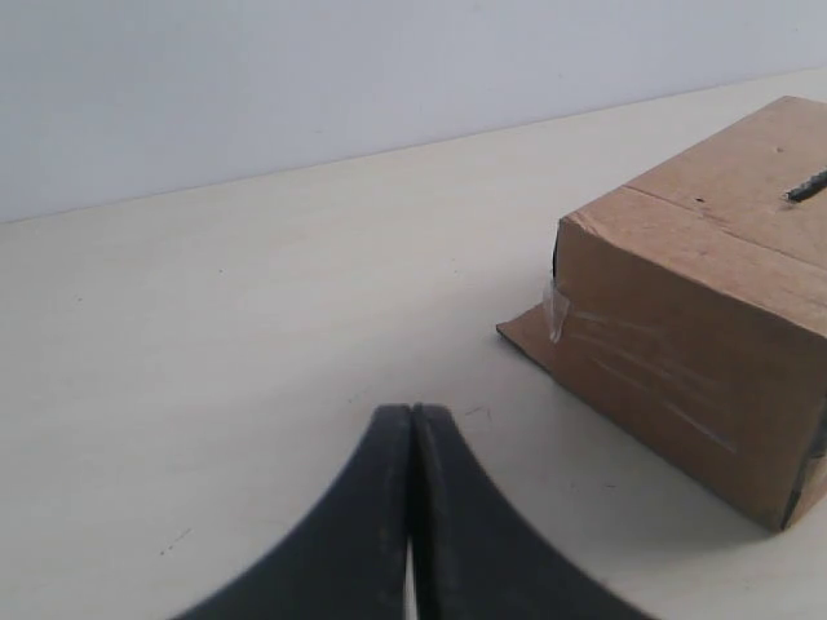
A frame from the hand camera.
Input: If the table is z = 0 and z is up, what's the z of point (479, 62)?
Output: 7.2 centimeters
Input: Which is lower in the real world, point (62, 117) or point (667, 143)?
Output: point (667, 143)
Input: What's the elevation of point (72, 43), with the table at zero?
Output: 15.6 centimeters
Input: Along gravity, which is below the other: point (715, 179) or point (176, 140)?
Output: point (176, 140)
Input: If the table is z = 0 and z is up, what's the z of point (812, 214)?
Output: 10.4 centimeters
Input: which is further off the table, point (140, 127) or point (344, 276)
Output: point (140, 127)
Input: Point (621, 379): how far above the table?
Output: 3.3 centimeters
